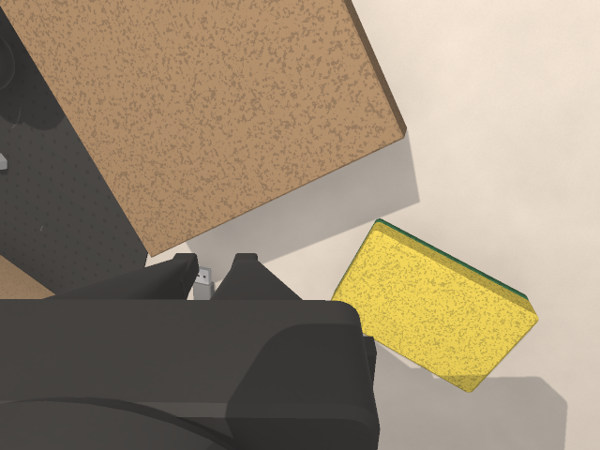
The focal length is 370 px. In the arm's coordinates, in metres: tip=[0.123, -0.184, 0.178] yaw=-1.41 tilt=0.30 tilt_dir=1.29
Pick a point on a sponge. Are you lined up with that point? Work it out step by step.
Sponge: at (433, 306)
Spot straight below the gripper: (305, 188)
Error right in the picture ~ 0.084 m
Error up in the picture ~ -0.057 m
Picture right, in the arm's axes = (cos(yaw), sin(yaw)) = (cos(-1.41), sin(-1.41)) = (0.160, -0.987)
Picture up, in the arm's axes = (-sin(yaw), cos(yaw)) = (0.987, 0.160)
Move = error right * picture right + error up * picture up = 0.084 * (0.160, -0.987) + (-0.057) * (0.987, 0.160) = (-0.043, -0.092) m
New position = tip + move = (0.123, -0.184) + (-0.043, -0.092) = (0.080, -0.276) m
Distance to move = sqrt((-0.043)**2 + (-0.092)**2) = 0.102 m
Lined up (within 0.02 m)? 0.102 >= 0.02, so no
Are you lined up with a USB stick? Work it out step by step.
USB stick: at (203, 285)
Spot straight below the gripper: (305, 188)
Error right in the picture ~ -0.078 m
Error up in the picture ~ -0.077 m
Picture right, in the arm's axes = (cos(yaw), sin(yaw)) = (cos(-1.41), sin(-1.41)) = (0.160, -0.987)
Picture up, in the arm's axes = (-sin(yaw), cos(yaw)) = (0.987, 0.160)
Move = error right * picture right + error up * picture up = -0.078 * (0.160, -0.987) + (-0.077) * (0.987, 0.160) = (-0.088, 0.065) m
New position = tip + move = (0.123, -0.184) + (-0.088, 0.065) = (0.035, -0.119) m
Distance to move = sqrt((-0.088)**2 + 0.065**2) = 0.109 m
Lined up (within 0.02 m)? 0.109 >= 0.02, so no
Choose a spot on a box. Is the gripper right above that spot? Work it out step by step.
Box: at (210, 99)
Spot straight below the gripper: (305, 188)
Error right in the picture ~ -0.030 m
Error up in the picture ~ 0.055 m
Picture right, in the arm's axes = (cos(yaw), sin(yaw)) = (cos(-1.41), sin(-1.41)) = (0.160, -0.987)
Picture up, in the arm's axes = (-sin(yaw), cos(yaw)) = (0.987, 0.160)
Move = error right * picture right + error up * picture up = -0.030 * (0.160, -0.987) + 0.055 * (0.987, 0.160) = (0.049, 0.038) m
New position = tip + move = (0.123, -0.184) + (0.049, 0.038) = (0.172, -0.146) m
Distance to move = sqrt(0.049**2 + 0.038**2) = 0.062 m
Lined up (within 0.02 m)? 0.062 >= 0.02, so no
